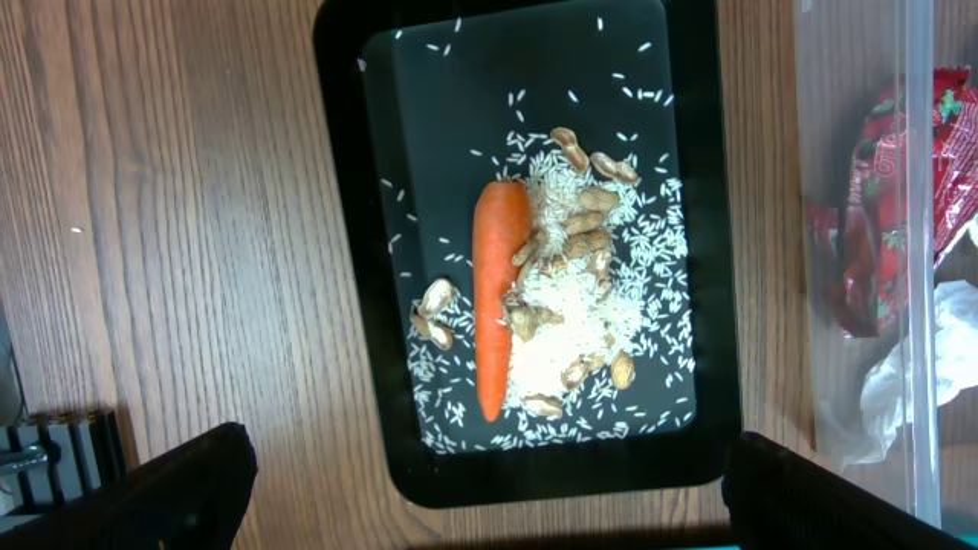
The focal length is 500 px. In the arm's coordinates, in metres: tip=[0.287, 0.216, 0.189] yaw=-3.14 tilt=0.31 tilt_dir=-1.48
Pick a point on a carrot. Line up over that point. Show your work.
Carrot: at (505, 219)
Going straight down, the gripper lands at: (498, 295)
Offset right in the image: about 0.003 m
Offset up in the image: about 0.040 m
Image right, in the arm's axes = (cos(yaw), sin(yaw)) = (cos(-3.14), sin(-3.14)) = (-1.000, -0.002)
Image up, in the arm's axes = (-sin(yaw), cos(yaw)) = (0.002, -1.000)
Move = offset right * image right + offset up * image up = 0.003 * (-1.000, -0.002) + 0.040 * (0.002, -1.000) = (-0.003, -0.040) m
Goal = tip + move = (0.287, 0.216) + (-0.003, -0.040) = (0.284, 0.176) m
Distance to move = sqrt((-0.003)^2 + (-0.040)^2) = 0.040 m
Lined up to begin with (within 0.02 m)? 0.040 >= 0.02, so no
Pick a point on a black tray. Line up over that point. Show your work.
Black tray: at (674, 459)
Going straight down, the gripper lands at: (498, 295)
Offset right in the image: about 0.107 m
Offset up in the image: about -0.102 m
Image right, in the arm's axes = (cos(yaw), sin(yaw)) = (cos(-3.14), sin(-3.14)) = (-1.000, -0.002)
Image up, in the arm's axes = (-sin(yaw), cos(yaw)) = (0.002, -1.000)
Move = offset right * image right + offset up * image up = 0.107 * (-1.000, -0.002) + (-0.102) * (0.002, -1.000) = (-0.107, 0.102) m
Goal = tip + move = (0.287, 0.216) + (-0.107, 0.102) = (0.180, 0.318) m
Distance to move = sqrt((-0.107)^2 + 0.102^2) = 0.148 m
Lined up to begin with (within 0.02 m)? 0.148 >= 0.02, so no
